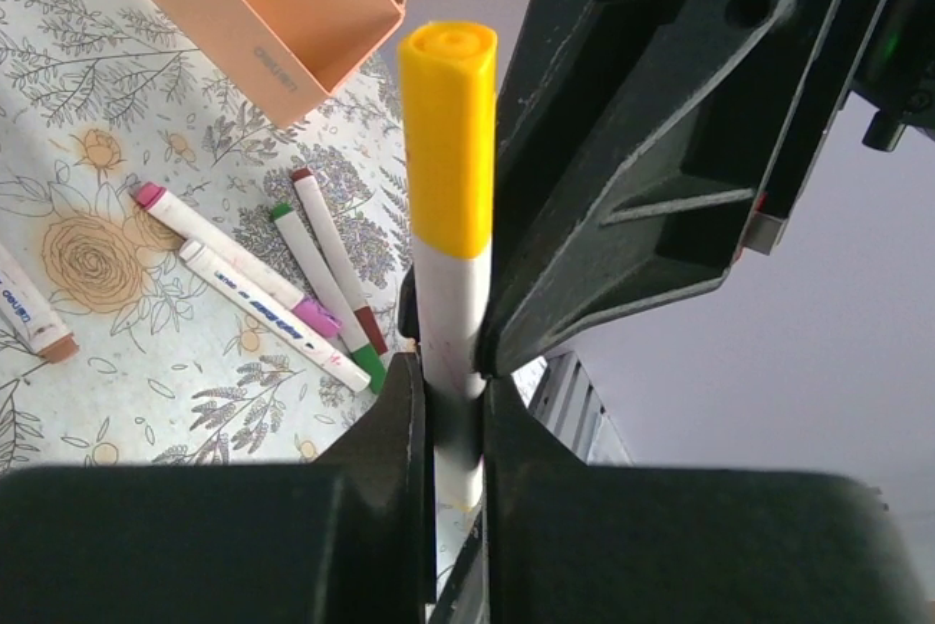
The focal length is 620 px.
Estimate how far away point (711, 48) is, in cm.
11.0
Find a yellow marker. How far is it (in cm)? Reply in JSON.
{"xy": [448, 52], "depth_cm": 7.2}
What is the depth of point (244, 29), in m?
0.343
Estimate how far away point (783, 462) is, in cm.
67.8
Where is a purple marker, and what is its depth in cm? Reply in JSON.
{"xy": [161, 203], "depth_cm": 27.3}
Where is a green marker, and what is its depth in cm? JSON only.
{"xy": [287, 222], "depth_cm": 34.7}
